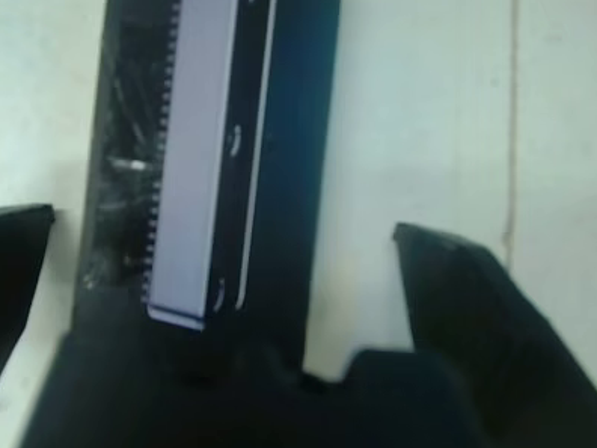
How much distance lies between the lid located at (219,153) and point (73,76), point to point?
5 centimetres
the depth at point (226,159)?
10 centimetres
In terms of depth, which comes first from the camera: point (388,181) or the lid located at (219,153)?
The lid located at (219,153)
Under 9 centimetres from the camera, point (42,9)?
No
